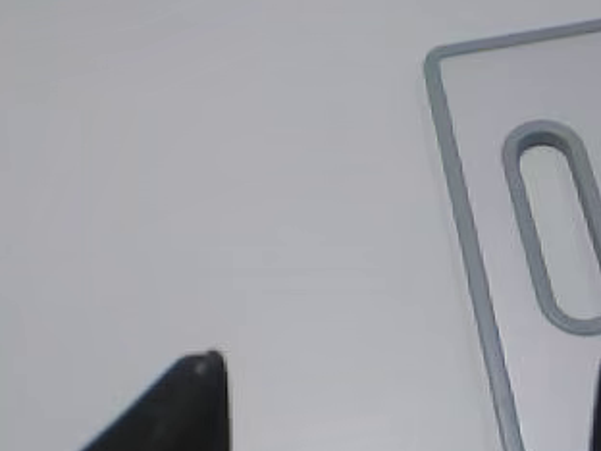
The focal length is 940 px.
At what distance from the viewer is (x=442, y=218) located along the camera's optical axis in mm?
440

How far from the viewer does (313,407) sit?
16.06 inches

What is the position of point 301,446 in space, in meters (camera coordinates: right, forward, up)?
(0.001, 0.401, -0.091)

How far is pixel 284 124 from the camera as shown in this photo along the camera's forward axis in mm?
480

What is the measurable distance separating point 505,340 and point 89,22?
0.961ft

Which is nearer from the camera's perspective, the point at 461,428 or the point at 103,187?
the point at 461,428

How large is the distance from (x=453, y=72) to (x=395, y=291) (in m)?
0.121

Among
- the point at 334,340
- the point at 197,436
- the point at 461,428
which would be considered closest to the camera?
the point at 197,436

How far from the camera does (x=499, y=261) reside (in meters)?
0.418

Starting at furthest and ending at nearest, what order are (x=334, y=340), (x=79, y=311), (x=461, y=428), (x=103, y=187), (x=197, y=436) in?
(x=103, y=187), (x=79, y=311), (x=334, y=340), (x=461, y=428), (x=197, y=436)

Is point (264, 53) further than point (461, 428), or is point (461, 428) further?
point (264, 53)

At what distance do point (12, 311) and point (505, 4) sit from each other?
0.290 metres

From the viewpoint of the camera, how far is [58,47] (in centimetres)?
52.8

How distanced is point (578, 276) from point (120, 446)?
346 millimetres

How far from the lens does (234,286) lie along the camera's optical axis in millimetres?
441

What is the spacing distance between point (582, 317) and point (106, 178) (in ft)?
0.787

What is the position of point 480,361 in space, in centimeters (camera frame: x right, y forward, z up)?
(7.7, 40.5, -5.8)

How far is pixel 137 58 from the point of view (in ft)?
1.692

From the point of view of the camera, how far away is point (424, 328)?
1.365 ft

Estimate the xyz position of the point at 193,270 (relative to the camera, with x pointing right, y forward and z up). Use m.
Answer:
(-0.049, 0.449, -0.021)

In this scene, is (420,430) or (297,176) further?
(297,176)

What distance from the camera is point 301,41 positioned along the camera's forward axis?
50.4cm

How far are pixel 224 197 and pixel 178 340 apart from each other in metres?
0.074
